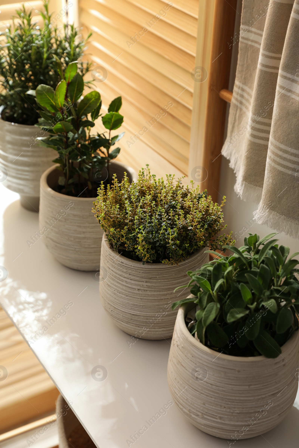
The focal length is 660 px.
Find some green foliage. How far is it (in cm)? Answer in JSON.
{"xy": [158, 218], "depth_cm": 86.3}
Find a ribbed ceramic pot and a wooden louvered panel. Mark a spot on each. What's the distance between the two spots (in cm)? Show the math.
Ribbed ceramic pot: pixel (142, 292), depth ≈ 85.8 cm
Wooden louvered panel: pixel (136, 47), depth ≈ 113.9 cm
Difference in the image plane ≈ 39.3 cm
Depth difference = 113.9 − 85.8 = 28.1 cm
Straight-line distance = √(difference in the image plane² + depth difference²) = √(39.3² + 28.1²) = 48.3 cm
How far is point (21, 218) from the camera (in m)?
1.212
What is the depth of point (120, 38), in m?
1.189
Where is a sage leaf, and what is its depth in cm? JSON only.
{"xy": [284, 320], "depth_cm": 72.2}
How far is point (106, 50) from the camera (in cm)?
124.7
